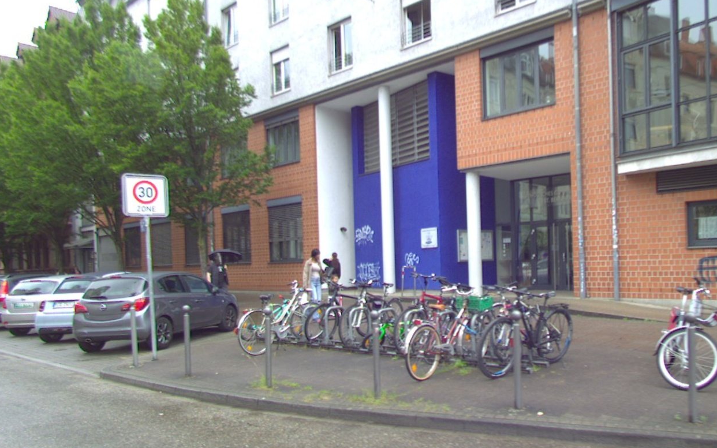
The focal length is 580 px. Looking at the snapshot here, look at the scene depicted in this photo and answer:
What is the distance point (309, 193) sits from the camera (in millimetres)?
22130

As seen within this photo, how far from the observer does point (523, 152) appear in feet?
49.8

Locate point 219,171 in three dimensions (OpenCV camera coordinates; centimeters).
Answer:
(-451, -167, 1979)

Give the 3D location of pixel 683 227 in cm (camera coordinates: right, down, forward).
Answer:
(723, 4, 1210)

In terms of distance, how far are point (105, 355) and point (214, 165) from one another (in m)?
12.4

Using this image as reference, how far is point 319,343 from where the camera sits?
9697 millimetres

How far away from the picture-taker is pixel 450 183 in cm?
1819

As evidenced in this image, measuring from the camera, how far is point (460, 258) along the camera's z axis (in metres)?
18.1

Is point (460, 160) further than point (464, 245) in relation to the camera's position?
No

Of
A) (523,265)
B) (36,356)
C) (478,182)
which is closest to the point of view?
(36,356)

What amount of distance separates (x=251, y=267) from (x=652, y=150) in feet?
56.4

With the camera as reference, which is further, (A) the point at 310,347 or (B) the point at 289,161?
(B) the point at 289,161

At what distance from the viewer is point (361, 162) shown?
22.1 meters

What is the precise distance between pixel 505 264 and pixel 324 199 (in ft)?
23.7

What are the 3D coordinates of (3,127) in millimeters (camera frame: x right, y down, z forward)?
(-16431, -4318, 29576)

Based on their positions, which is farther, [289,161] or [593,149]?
[289,161]

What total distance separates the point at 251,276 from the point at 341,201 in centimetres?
540

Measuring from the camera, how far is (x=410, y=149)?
1960cm

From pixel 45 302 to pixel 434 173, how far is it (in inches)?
425

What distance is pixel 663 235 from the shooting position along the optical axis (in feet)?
40.7

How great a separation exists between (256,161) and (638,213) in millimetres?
12308

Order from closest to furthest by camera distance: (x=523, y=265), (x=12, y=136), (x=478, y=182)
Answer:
(x=478, y=182) → (x=523, y=265) → (x=12, y=136)

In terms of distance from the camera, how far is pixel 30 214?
30.1 m
